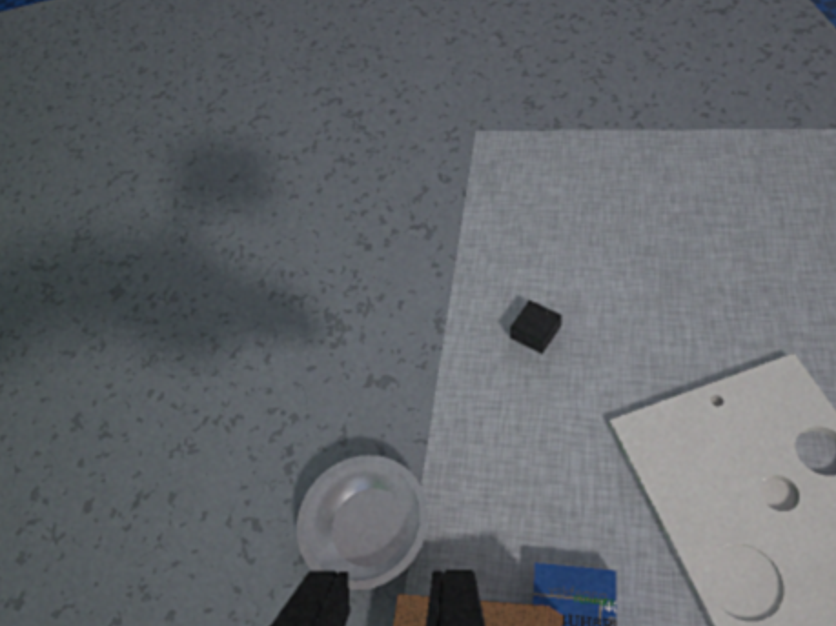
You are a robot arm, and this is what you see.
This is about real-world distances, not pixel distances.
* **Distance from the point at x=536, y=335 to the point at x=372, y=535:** 171 mm
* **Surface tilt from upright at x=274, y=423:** 90 degrees
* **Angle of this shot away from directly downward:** 35 degrees
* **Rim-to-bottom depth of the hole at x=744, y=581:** 3 mm
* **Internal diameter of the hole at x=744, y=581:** 41 mm
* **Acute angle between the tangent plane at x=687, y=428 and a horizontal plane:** 0 degrees
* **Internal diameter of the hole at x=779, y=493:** 22 mm
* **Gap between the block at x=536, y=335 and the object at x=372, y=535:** 124 mm
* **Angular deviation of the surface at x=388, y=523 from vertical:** 90 degrees
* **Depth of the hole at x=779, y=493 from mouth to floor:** 7 mm
